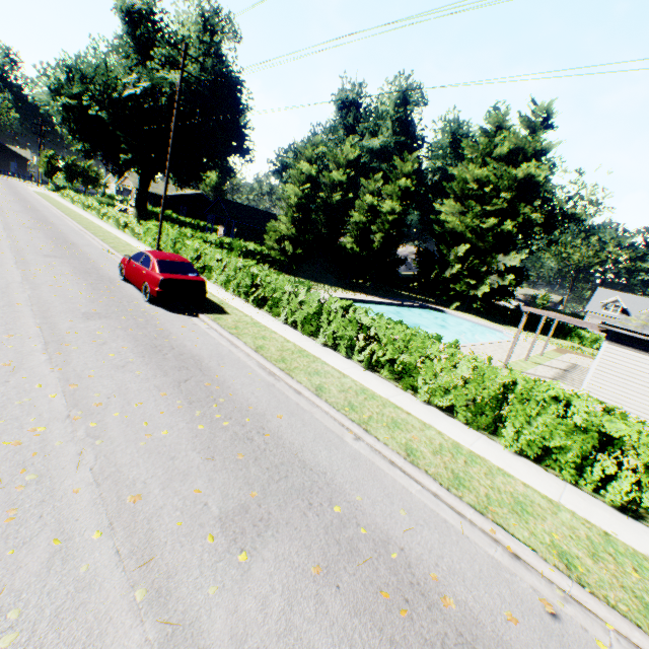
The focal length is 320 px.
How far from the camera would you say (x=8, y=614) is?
2.68 meters

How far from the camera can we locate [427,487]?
5.68m

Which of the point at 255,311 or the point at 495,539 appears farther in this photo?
the point at 255,311

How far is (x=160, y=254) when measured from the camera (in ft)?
40.2

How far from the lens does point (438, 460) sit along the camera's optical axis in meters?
6.41

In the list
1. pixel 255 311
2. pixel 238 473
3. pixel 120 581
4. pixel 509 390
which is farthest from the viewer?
pixel 255 311

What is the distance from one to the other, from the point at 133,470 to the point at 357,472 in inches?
135

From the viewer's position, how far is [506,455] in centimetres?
737

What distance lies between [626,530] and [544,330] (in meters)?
43.5

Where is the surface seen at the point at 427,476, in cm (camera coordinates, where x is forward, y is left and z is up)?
(584, -185, -273)

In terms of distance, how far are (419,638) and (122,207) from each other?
66792 millimetres

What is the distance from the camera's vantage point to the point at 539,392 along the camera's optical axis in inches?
287

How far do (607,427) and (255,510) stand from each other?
23.0ft

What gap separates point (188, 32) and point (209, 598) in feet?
137

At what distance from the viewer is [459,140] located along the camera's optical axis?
5709cm

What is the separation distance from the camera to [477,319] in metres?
36.6

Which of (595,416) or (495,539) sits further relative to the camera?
(595,416)

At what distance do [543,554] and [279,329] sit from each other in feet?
31.5

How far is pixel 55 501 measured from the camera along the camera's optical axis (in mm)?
3699

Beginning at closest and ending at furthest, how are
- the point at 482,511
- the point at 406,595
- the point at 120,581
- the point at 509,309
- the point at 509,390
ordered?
the point at 120,581, the point at 406,595, the point at 482,511, the point at 509,390, the point at 509,309

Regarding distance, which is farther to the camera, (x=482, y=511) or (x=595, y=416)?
(x=595, y=416)

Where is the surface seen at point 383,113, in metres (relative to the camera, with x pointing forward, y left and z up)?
(43.34, -7.92, 28.24)

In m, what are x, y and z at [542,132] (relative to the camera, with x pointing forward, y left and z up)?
(35.66, -23.90, 21.12)
